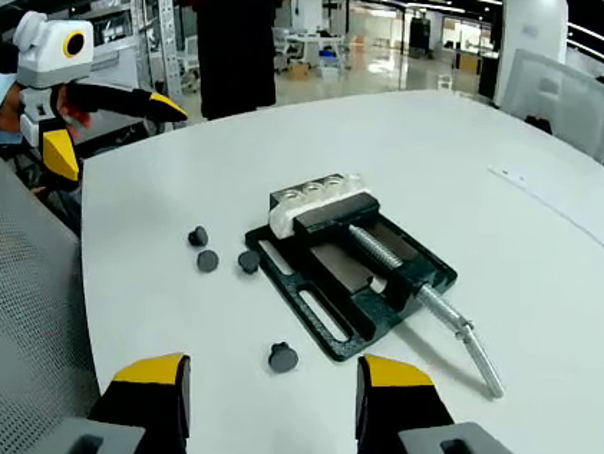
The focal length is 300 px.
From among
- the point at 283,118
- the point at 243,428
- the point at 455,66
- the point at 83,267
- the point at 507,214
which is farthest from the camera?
the point at 455,66

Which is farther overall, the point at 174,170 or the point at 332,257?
the point at 174,170

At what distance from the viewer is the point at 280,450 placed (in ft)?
0.451

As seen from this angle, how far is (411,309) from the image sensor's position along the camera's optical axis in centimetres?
20.4

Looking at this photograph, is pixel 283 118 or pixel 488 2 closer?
pixel 283 118

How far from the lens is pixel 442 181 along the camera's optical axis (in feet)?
1.261

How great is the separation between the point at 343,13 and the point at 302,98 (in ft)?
9.869

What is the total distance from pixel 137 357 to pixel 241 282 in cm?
10.3

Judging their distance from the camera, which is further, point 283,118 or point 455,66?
point 455,66

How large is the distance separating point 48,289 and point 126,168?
0.837 ft

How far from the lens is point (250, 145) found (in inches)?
18.24

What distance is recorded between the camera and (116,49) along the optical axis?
0.814 metres

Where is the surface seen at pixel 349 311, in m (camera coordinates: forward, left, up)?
(0.207, -0.034, -0.059)

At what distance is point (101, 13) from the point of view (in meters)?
1.294

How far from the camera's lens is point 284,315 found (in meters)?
0.216

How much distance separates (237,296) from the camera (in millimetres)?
228

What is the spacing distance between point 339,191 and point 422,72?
489.8cm

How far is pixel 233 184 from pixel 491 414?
35.5 cm

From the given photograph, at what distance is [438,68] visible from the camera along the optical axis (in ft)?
14.664

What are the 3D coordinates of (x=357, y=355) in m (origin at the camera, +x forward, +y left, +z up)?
(0.190, -0.039, -0.087)

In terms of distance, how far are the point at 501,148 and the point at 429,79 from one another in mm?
4141

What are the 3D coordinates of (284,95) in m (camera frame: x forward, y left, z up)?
(3.228, 0.178, 1.496)

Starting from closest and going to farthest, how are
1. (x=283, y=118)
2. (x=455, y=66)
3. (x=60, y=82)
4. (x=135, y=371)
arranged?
(x=135, y=371) < (x=60, y=82) < (x=283, y=118) < (x=455, y=66)
